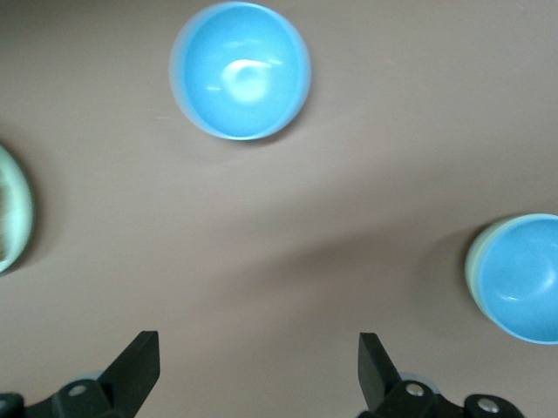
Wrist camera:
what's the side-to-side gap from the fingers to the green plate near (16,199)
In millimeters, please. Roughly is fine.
322 millimeters to the left

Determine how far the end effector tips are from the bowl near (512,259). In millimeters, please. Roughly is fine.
approximately 379 millimeters

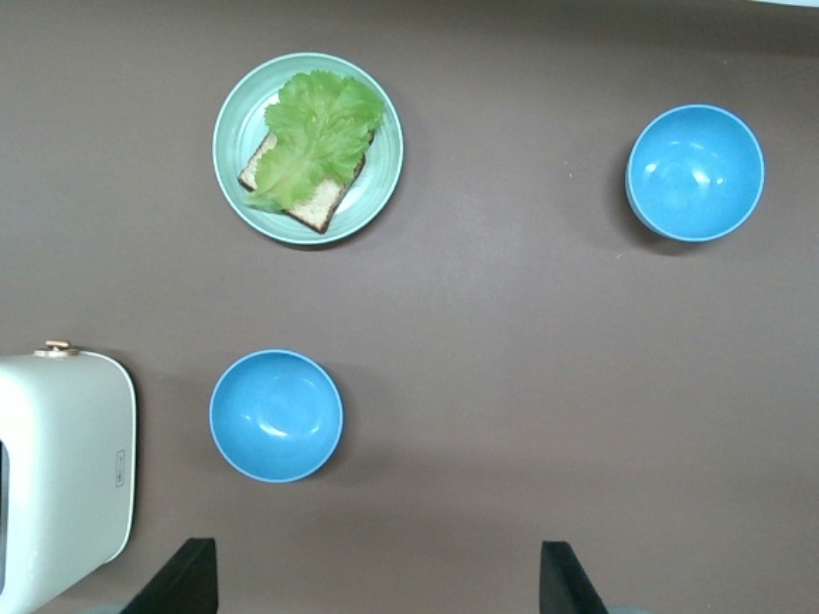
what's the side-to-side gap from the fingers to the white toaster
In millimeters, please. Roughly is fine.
304 millimeters to the left

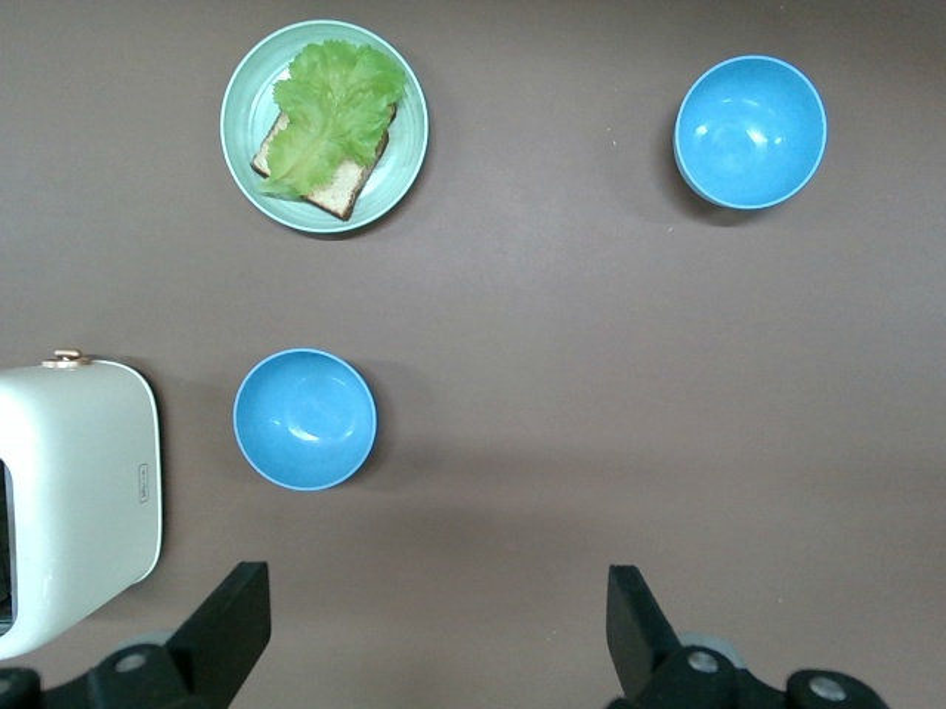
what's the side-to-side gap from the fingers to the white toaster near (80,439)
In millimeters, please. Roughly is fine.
323 millimeters to the left

